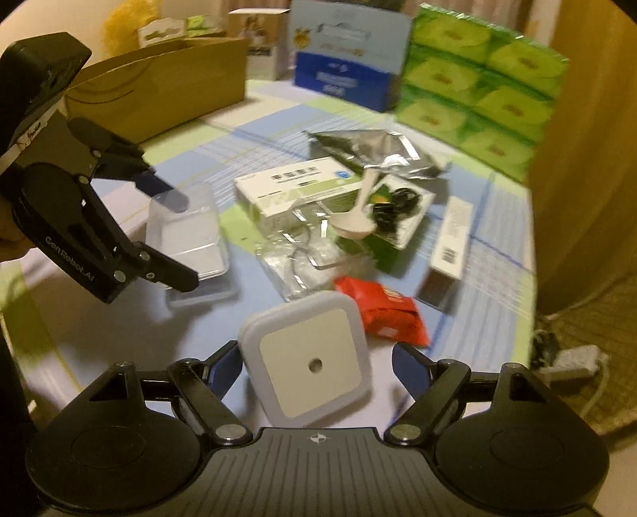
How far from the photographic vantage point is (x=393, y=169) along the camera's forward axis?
1.071 feet

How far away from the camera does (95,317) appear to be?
0.185m

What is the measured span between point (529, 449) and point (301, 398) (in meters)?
0.097

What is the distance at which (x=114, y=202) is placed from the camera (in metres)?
0.273

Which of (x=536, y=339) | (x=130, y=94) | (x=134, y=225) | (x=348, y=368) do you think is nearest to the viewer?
(x=348, y=368)

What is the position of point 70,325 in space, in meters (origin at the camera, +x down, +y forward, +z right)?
(0.041, 0.176, -0.200)

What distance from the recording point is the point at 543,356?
456 mm

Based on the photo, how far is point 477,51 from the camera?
1.047ft

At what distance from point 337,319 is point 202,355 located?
0.105 m

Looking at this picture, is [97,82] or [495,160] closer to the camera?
[97,82]

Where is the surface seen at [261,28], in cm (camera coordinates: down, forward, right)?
(-55.4, 48.9, -12.7)

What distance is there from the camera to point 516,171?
0.401 m

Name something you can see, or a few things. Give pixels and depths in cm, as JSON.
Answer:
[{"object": "white square night light", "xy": [311, 358], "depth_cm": 12.5}, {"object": "cardboard box", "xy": [159, 88], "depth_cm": 32.7}, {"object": "red packet", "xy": [382, 314], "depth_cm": 18.6}]

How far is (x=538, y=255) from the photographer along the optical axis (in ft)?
2.225

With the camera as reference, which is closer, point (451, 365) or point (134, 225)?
point (451, 365)

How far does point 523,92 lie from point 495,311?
0.363m

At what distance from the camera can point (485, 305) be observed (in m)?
0.239

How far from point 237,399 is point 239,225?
0.524 feet
